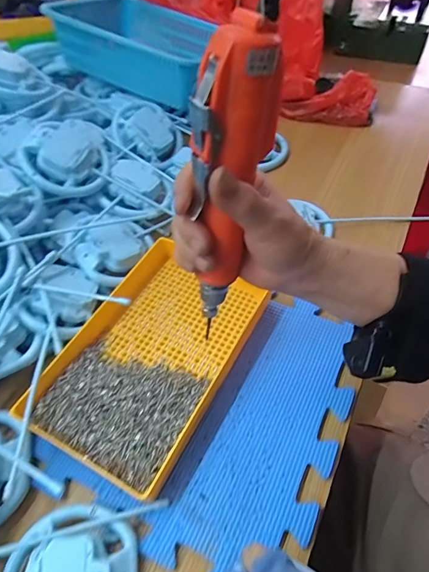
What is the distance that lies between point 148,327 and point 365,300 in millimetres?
223

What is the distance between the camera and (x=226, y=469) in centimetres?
32.0

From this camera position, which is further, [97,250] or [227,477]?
[97,250]

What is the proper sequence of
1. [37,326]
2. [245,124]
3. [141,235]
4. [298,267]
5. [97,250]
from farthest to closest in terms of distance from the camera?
[141,235] > [97,250] > [37,326] > [298,267] > [245,124]

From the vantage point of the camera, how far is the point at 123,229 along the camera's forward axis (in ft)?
1.526

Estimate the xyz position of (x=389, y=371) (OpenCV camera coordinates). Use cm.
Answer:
(13.6, 6.7, 29.2)

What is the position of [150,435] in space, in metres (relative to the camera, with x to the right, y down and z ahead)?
(-0.055, 0.128, 0.315)

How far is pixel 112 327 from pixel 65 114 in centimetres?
35.8

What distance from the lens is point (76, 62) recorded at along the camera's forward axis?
0.698 metres

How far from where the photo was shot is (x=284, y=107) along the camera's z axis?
2.307ft

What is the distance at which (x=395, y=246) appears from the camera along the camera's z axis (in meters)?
0.551

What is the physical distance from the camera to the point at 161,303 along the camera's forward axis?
42.9cm

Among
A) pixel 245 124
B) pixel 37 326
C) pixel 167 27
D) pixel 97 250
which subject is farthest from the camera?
pixel 167 27

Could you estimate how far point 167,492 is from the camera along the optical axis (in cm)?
30.8

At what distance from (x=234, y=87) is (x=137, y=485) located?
287 mm

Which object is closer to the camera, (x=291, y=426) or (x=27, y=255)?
(x=291, y=426)

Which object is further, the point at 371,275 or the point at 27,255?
the point at 27,255

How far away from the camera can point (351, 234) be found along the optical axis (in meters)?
0.524

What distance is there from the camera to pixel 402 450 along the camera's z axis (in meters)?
0.431

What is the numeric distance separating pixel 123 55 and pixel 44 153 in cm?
30.5

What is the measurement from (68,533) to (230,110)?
308 millimetres

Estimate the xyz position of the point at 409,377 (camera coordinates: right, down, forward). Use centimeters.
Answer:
(16.6, 7.8, 31.9)

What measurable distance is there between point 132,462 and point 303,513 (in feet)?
0.478
